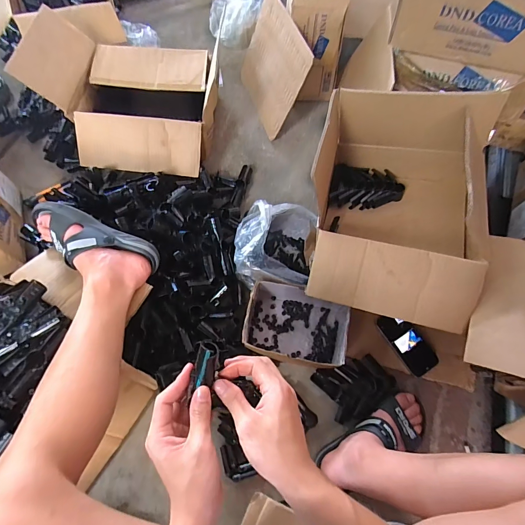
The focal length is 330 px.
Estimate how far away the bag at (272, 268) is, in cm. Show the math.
Opposite edges: (282, 203), (282, 283)
Actual size parallel to the image plane ≈ 18.6 cm
Size in pixels = 283 - 203 = 80 px
Depth = focal length × actual size / size in pixels = 330 × 18.6 / 80 = 76.7 cm
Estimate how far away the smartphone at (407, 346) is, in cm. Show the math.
Opposite edges: (380, 316), (424, 375)
Actual size parallel to the image plane ≈ 16.5 cm
Size in pixels = √((424 - 380)² + (375 - 316)²) = 74 px
Depth = focal length × actual size / size in pixels = 330 × 16.5 / 74 = 73.6 cm
